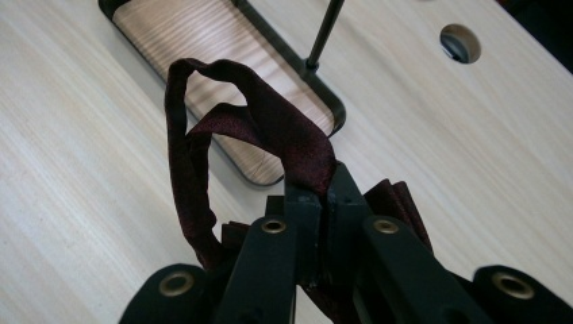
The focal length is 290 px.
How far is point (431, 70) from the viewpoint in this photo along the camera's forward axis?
11.63 inches

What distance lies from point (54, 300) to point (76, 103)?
0.467 feet

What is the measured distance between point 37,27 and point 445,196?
1.226 feet

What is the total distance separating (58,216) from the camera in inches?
8.14

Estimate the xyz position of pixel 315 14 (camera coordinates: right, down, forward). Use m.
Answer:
(0.029, -0.145, 0.286)

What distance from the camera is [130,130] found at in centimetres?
22.9

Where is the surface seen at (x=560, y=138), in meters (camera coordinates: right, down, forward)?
(0.284, -0.024, 0.302)

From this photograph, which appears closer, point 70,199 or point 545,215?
point 70,199

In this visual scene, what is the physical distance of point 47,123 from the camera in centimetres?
22.0

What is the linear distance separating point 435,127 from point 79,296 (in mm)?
320

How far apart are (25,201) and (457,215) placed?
0.34 m

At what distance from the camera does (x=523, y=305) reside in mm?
52

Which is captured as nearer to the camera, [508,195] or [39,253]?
[39,253]

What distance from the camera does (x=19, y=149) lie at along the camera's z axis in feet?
0.70

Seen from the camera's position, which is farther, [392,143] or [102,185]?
[392,143]

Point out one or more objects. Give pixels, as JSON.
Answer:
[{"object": "dark red bow tie", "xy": [270, 135]}]

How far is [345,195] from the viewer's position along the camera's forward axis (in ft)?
0.26

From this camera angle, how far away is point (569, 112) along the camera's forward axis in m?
0.31
